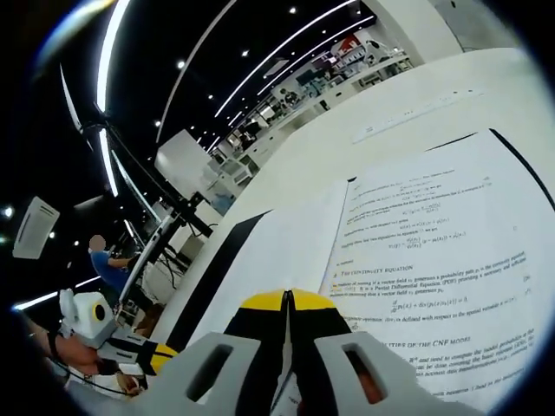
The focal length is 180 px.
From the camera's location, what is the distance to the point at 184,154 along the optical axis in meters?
3.96

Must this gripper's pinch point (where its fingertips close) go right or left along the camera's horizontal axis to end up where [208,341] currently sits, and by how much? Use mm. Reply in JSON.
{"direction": "left", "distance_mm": 32}

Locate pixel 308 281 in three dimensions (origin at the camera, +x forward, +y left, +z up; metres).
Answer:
(0.143, -0.020, -0.057)

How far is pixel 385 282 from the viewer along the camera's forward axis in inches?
3.71

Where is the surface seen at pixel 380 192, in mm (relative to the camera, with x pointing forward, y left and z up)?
(154, -89, 18)

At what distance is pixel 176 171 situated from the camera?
3.78 m

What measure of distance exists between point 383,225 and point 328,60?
517.4 centimetres

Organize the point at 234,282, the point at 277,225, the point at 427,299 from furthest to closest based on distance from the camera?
1. the point at 277,225
2. the point at 234,282
3. the point at 427,299

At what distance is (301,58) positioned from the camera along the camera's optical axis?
4.36 meters

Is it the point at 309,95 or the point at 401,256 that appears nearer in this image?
the point at 401,256

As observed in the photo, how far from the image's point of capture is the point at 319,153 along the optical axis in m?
0.39

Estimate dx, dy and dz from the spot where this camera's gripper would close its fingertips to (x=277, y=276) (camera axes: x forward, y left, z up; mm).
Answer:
(53, 12, -3)

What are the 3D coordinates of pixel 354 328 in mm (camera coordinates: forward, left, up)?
(86, -41, -68)

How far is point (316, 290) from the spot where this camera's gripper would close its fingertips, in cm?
2.1

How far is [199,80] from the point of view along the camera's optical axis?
2996 mm

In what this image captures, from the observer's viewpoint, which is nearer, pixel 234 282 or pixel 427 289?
pixel 427 289

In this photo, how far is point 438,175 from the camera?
112mm

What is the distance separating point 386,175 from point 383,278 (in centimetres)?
11.1

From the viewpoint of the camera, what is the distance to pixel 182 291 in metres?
0.36

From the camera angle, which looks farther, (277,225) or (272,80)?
(272,80)

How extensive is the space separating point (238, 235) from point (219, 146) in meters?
5.50

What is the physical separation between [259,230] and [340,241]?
171mm

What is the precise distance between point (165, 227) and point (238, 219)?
0.18 m

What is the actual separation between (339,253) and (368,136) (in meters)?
0.24

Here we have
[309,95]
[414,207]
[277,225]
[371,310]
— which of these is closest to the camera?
[371,310]

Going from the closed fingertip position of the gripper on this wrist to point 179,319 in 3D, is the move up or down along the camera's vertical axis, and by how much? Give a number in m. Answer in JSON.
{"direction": "down", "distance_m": 0.144}

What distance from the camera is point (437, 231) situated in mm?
87
